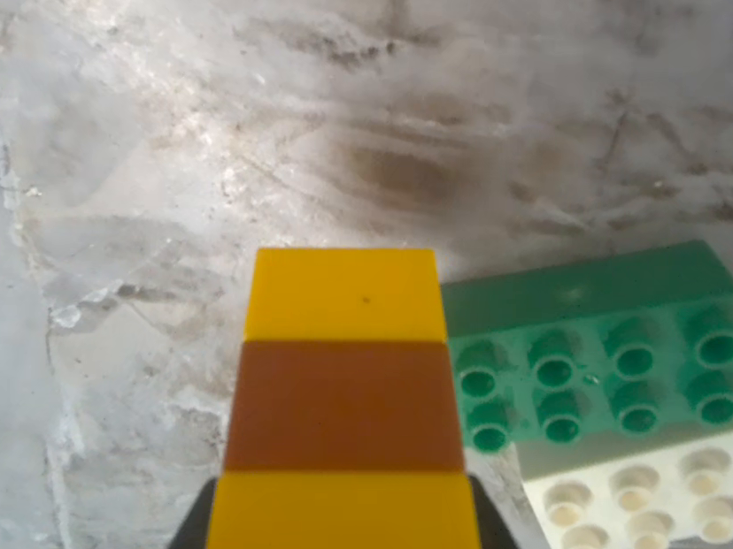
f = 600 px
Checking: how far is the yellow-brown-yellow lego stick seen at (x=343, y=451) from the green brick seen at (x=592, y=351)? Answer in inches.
Roughly 3.0in.
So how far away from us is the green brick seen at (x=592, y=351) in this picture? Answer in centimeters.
Somewhere near 13.5cm.
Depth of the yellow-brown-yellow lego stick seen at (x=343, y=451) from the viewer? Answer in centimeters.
About 8.0cm from the camera.
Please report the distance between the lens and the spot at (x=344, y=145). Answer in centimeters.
It's about 13.1cm away.
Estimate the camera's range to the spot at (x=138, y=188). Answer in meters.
About 0.139m.
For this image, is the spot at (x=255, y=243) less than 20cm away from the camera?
Yes.
